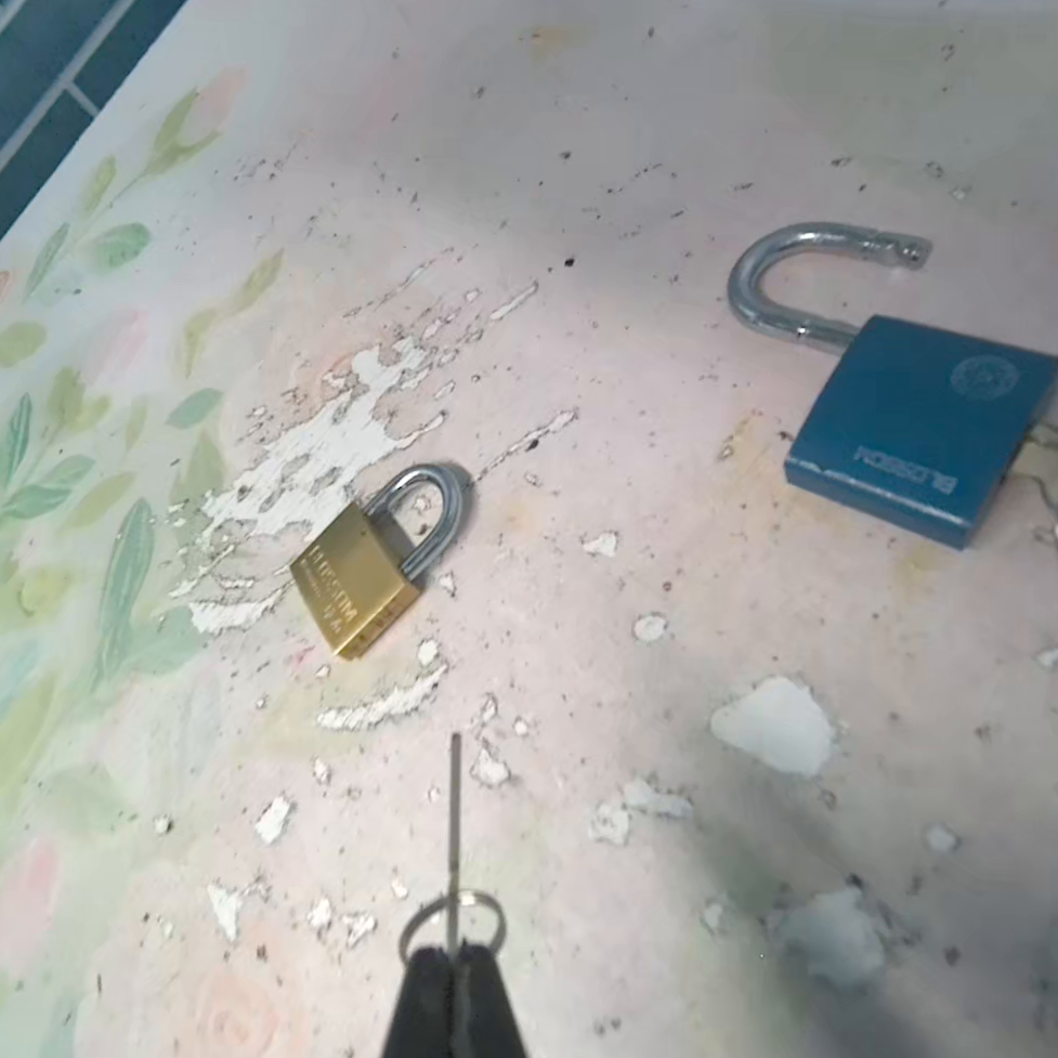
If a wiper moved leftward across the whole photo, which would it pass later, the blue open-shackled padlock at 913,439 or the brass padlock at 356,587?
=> the brass padlock
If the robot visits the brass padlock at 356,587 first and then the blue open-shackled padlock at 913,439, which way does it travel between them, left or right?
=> right
